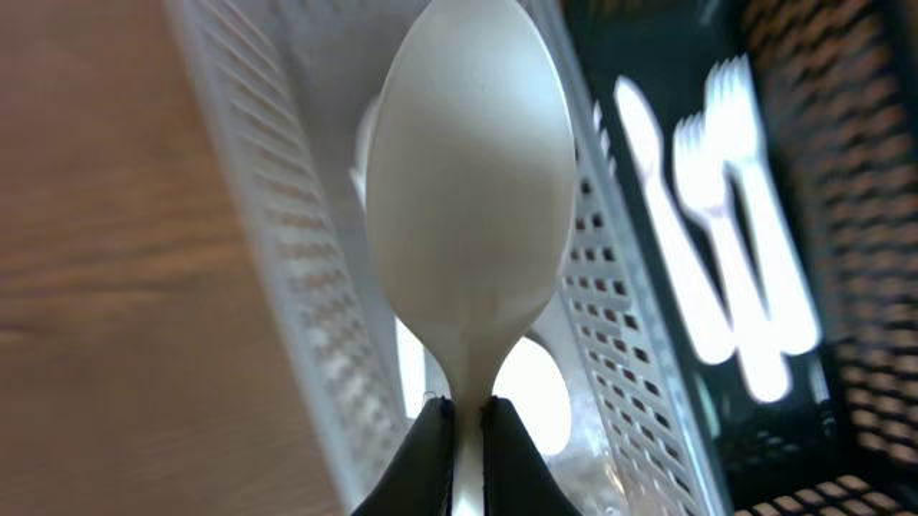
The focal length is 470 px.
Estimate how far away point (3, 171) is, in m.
0.240
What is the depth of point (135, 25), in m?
0.242
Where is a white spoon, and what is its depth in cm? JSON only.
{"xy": [469, 174], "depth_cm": 7.0}
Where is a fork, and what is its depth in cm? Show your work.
Location: (703, 188)
Edge pixels: (682, 121), (771, 401)
Apparent size = sqrt((771 - 682)**2 + (401 - 121)**2) = 294 px
Real size ~ 15.9 cm
Distance from the camera = focal length * real size / apparent size = 470 * 15.9 / 294 = 25.4 cm
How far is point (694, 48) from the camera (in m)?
0.244
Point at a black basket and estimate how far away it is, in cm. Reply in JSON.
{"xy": [814, 453], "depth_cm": 25.4}
